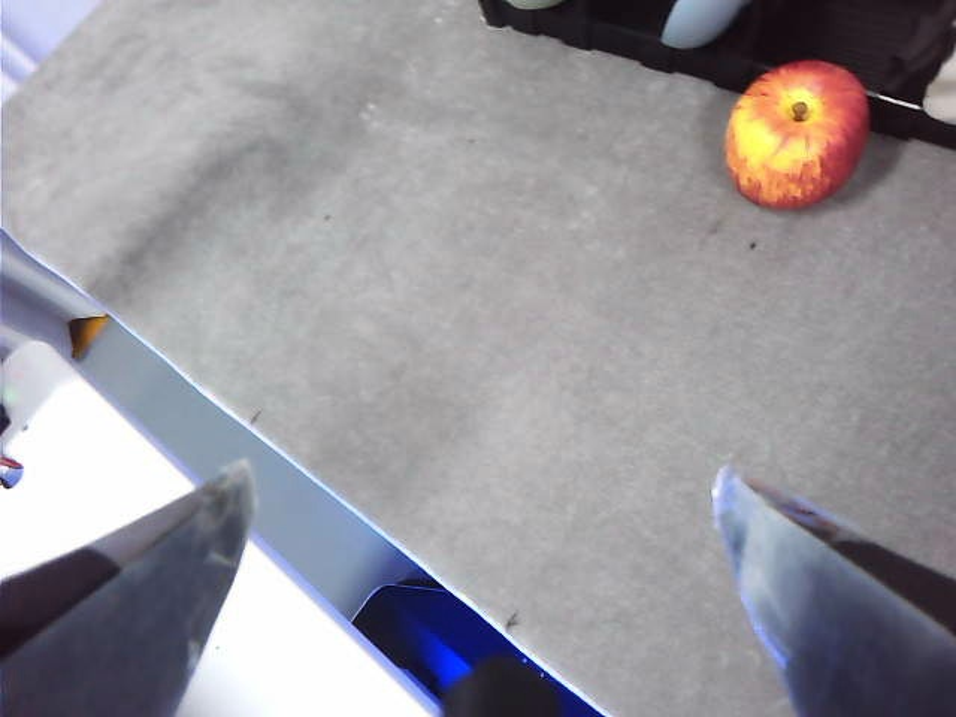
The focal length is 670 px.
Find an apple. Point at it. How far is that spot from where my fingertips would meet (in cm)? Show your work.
Where the fingertips would meet: pixel (489, 486), depth ≈ 13.4 cm
Apple: pixel (798, 127), depth ≈ 34.0 cm
Ahead = object depth - fingertip depth = 34.0 - 13.4 = 20.6 cm
Right of the fingertips ≈ 15.5 cm
Down from the fingertips ≈ -14.1 cm
Total distance = √(ahead² + right² + down²) = √(20.6² + 15.5² + (-14.1)²) = 29.4 cm
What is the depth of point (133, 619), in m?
0.09
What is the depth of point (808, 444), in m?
0.34
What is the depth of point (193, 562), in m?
0.11
